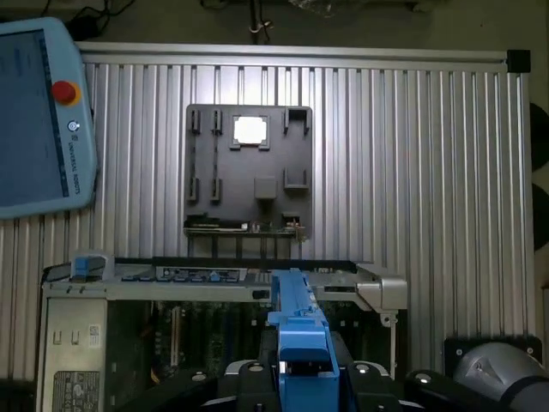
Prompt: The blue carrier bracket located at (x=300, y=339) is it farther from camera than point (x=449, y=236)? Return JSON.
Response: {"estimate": false}

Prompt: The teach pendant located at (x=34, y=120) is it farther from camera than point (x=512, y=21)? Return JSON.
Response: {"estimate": false}

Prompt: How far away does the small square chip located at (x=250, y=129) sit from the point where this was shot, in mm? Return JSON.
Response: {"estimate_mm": 535}

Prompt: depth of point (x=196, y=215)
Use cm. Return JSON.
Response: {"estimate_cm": 50.5}

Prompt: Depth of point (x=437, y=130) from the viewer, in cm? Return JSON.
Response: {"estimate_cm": 56.9}

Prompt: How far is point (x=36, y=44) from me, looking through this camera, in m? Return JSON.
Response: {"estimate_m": 0.512}

